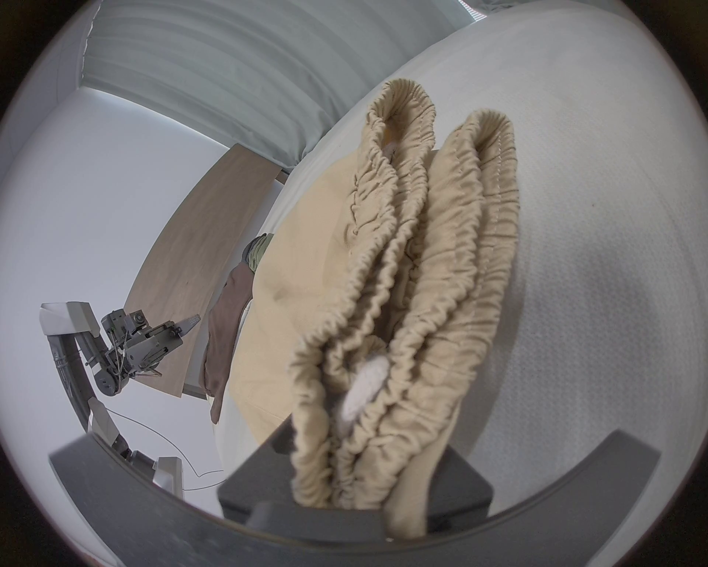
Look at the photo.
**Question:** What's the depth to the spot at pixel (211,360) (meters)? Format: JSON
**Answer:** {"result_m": 0.396}

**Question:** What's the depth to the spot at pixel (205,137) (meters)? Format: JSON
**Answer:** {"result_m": 0.913}

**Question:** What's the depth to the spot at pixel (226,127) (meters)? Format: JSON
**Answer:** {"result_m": 0.886}

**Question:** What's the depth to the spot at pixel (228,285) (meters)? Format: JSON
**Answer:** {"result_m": 0.508}

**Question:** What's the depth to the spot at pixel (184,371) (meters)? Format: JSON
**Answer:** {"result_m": 0.631}

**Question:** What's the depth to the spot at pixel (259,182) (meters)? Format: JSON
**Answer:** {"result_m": 1.064}

